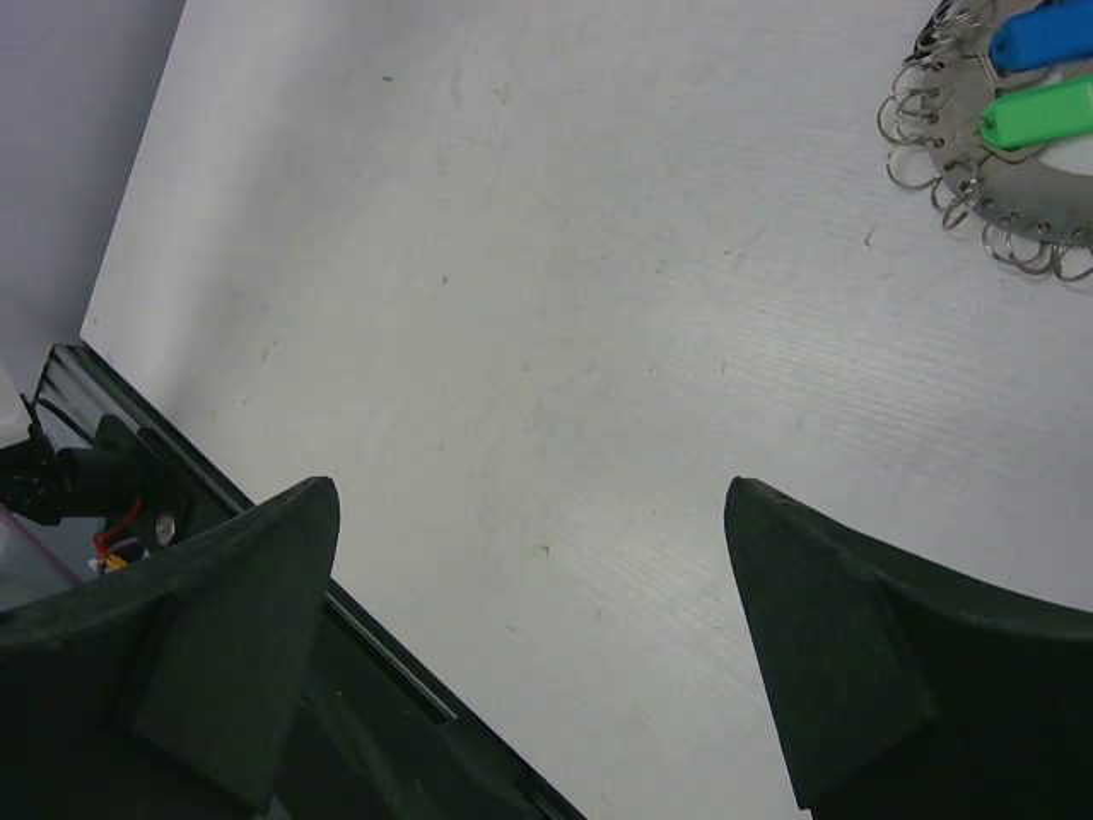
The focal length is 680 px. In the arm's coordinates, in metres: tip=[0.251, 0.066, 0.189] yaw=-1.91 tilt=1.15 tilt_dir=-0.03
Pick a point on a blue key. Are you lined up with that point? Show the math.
Blue key: pixel (1049, 35)
Going straight down, the gripper lands at: (770, 513)
Error right in the image ≈ 0.122 m
Error up in the image ≈ 0.185 m
Image right, in the arm's axes = (cos(yaw), sin(yaw)) = (cos(-1.91), sin(-1.91)) = (-0.333, -0.943)
Image up, in the arm's axes = (-sin(yaw), cos(yaw)) = (0.943, -0.333)
Move = error right × image right + error up × image up = 0.122 × (-0.333, -0.943) + 0.185 × (0.943, -0.333) = (0.134, -0.177) m
New position = tip + move = (0.251, 0.066) + (0.134, -0.177) = (0.385, -0.111) m
Length of the move = √(0.134² + (-0.177)²) = 0.222 m
Lined up (within 0.02 m)? 0.222 ≥ 0.02, so no
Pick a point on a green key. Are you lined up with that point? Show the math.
Green key: pixel (1052, 111)
Going straight down, the gripper lands at: (770, 513)
Error right in the image ≈ 0.121 m
Error up in the image ≈ 0.154 m
Image right, in the arm's axes = (cos(yaw), sin(yaw)) = (cos(-1.91), sin(-1.91)) = (-0.333, -0.943)
Image up, in the arm's axes = (-sin(yaw), cos(yaw)) = (0.943, -0.333)
Move = error right × image right + error up × image up = 0.121 × (-0.333, -0.943) + 0.154 × (0.943, -0.333) = (0.105, -0.165) m
New position = tip + move = (0.251, 0.066) + (0.105, -0.165) = (0.356, -0.099) m
Length of the move = √(0.105² + (-0.165)²) = 0.196 m
Lined up (within 0.02 m)? 0.196 ≥ 0.02, so no
